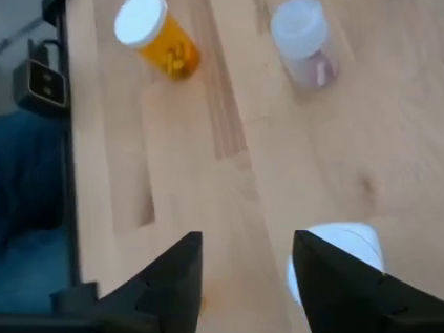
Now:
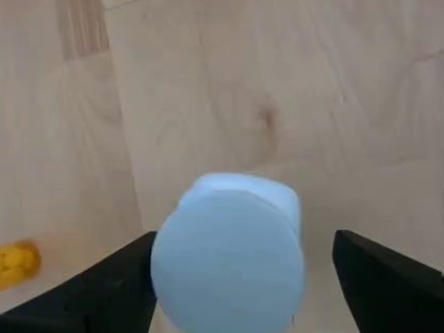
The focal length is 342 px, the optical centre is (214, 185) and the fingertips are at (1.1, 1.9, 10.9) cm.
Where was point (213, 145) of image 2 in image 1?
[326, 208]
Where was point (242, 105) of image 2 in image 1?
[347, 177]
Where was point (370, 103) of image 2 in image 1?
out of view
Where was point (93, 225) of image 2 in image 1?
[242, 274]
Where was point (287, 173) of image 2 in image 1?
[384, 223]
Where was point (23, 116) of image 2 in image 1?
[191, 199]
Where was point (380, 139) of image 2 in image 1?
out of view
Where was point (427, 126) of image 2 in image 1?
out of view
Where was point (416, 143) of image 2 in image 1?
out of view
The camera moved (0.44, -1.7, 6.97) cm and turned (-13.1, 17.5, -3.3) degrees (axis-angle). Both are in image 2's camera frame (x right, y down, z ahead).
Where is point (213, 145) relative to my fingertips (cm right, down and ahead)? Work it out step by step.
Same point in image 1: (326, 208)
Lens distortion: small, but the shift is too small to rely on once the turn is undone
Depth by eye ≈ 16.7 cm
Right of the camera = (x − centre x) × depth ÷ focal length = (213 − 214) × 16.7 ÷ 342 = 0.0 cm
Down from the camera = (y − centre y) × depth ÷ focal length = (145 − 185) × 16.7 ÷ 342 = -2.0 cm
Offset = (right, down, depth) − fingertips = (0.0, -2.0, 16.7) − (1.1, 1.9, 10.9) = (-1.1, -3.9, 5.8) cm
Between the fingers? no
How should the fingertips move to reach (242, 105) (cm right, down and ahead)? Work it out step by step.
Same point in image 1: (347, 177)
Lens distortion: small
Corrected for the turn = (347, 177) rotated by (13.1, -17.5, 3.3) degrees = (241, 104)
Shift in x = 241 − 242 = -1 px, too small to triangulate
Depth by eye ≈ 16.4 cm
Right of the camera = (x − centre x) × depth ÷ focal length = (242 − 214) × 16.4 ÷ 342 = 1.3 cm
Down from the camera = (y − centre y) × depth ÷ focal length = (105 − 185) × 16.4 ÷ 342 = -3.8 cm
Offset = (right, down, depth) − fingertips = (1.3, -3.8, 16.4) − (1.1, 1.9, 10.9) = (0.2, -5.7, 5.5) cm
Between the fingers? no
